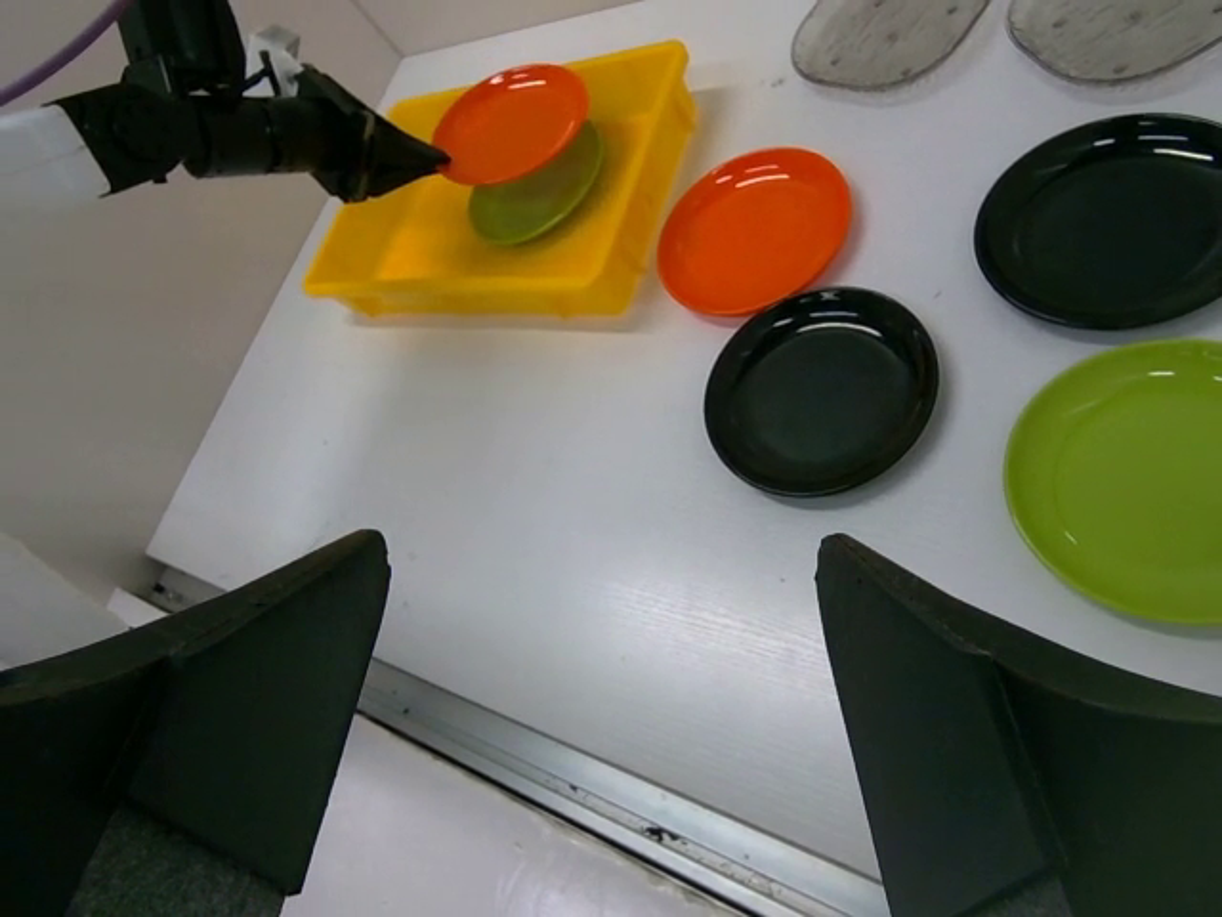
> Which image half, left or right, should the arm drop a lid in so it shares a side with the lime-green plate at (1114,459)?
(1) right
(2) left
(1) right
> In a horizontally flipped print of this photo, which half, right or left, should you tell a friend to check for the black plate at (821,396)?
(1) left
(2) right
(1) left
